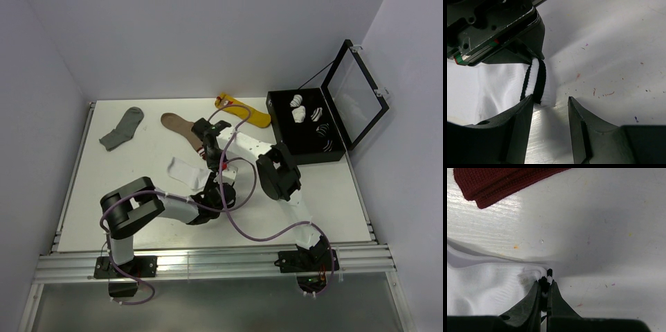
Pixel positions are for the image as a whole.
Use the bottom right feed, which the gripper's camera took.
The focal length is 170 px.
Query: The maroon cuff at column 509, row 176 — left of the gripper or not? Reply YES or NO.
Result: YES
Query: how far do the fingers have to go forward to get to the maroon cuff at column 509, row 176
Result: Around 1.2 cm forward.
